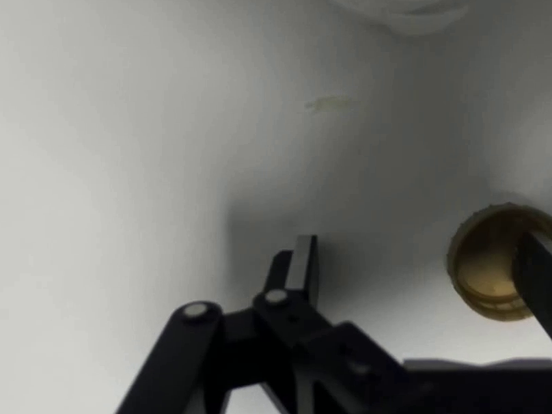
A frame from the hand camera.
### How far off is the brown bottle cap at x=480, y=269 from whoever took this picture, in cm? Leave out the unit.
15.7

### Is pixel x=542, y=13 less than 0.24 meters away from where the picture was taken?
Yes

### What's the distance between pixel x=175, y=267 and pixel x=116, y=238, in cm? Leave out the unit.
2.1

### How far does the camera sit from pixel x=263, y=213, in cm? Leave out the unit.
15.9

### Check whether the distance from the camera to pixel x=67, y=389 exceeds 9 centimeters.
Yes

